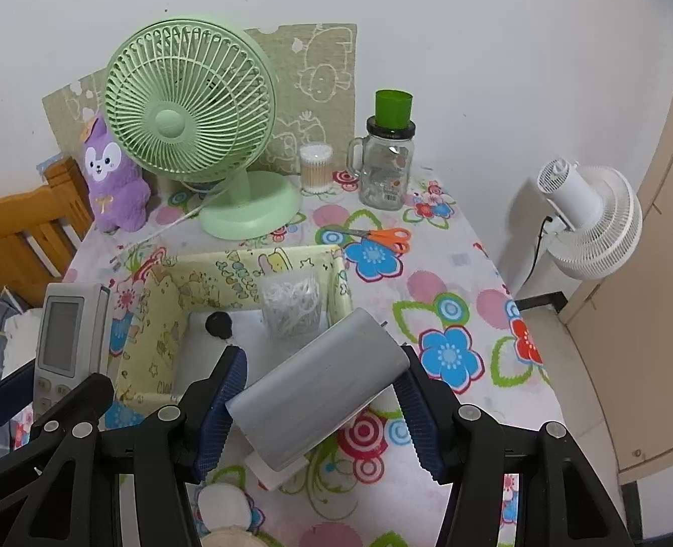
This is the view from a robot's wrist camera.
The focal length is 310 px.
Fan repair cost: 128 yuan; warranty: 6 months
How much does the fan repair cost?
128 yuan
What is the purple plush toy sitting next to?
The purple plush toy is sitting next to the green fan.
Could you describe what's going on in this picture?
A black two-fingered gripper is holding a white object above a table covered with a colourful flowered cloth. On the table are a green fan, a purple plush toy, a glass jar with a handle, orange-handled scissors and a yellow patterned bin. A white fan stands to the right of the table, near a beige door or cabinet.
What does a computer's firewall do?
It filters network traffic to block unwanted connections.
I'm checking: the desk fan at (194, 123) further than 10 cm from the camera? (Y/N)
Y
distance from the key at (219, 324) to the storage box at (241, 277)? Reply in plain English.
Best guess: 7.1 cm.
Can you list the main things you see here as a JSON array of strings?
["green fan", "white fan", "purple plush toy", "glass jar with handle", "container of cotton swabs", "scissors", "yellow patterned bin", "remote control", "table", "wooden chair", "gripper"]
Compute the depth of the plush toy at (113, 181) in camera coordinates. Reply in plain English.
I'd estimate 40.1 cm.
